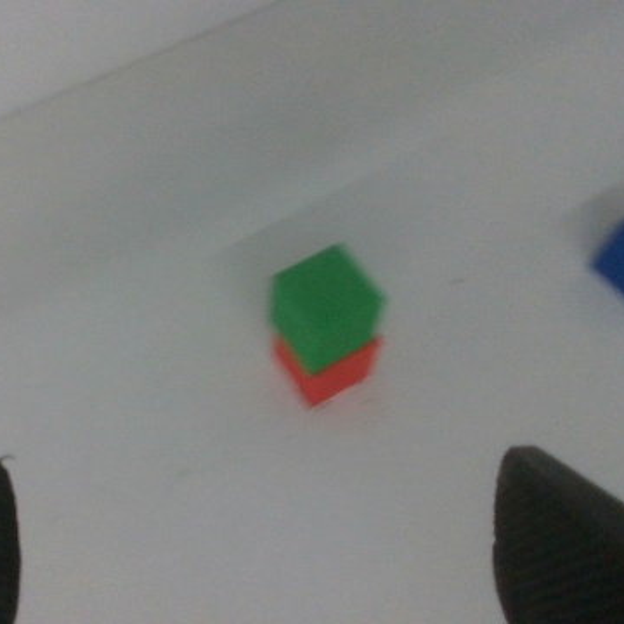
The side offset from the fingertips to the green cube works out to 5 centimeters right.
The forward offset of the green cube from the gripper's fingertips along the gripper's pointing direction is 33 centimeters.
